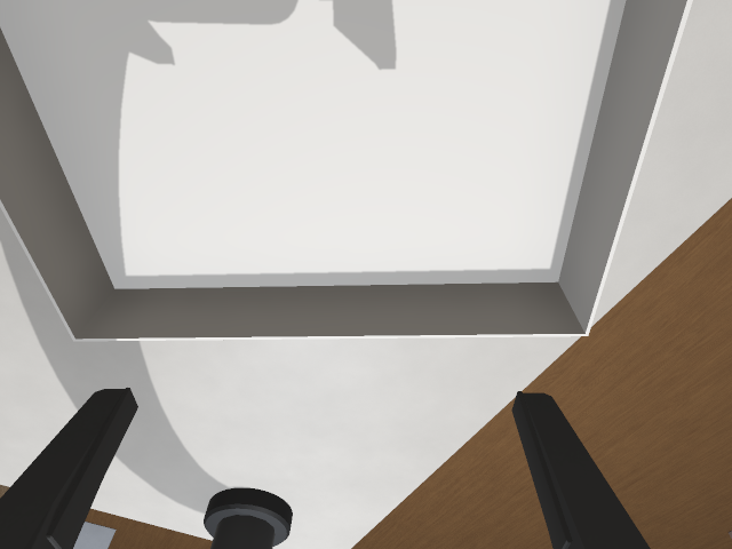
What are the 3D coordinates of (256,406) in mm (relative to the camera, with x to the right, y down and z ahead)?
(-94, 113, 398)

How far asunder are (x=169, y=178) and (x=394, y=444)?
294 mm

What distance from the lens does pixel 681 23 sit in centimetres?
17.8

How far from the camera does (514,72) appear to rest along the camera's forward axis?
23.7 centimetres

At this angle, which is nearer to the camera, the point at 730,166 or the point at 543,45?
the point at 543,45

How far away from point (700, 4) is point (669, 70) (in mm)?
67

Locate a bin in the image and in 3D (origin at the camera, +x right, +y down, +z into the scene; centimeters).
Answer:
[326, 161], at (-2.3, -6.5, 26.8)

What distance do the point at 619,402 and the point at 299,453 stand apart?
1569 millimetres

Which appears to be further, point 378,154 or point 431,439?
point 431,439

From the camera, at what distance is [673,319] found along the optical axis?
1.42 metres

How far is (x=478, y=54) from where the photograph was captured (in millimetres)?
233

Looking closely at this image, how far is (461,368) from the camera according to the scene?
0.36 meters

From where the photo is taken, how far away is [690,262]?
4.279ft

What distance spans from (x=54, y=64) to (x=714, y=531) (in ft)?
9.43

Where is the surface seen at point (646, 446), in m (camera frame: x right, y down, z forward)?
(1.078, 0.661, 1.784)

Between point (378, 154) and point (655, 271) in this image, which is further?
point (655, 271)

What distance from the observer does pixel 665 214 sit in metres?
0.28

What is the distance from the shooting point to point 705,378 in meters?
1.56
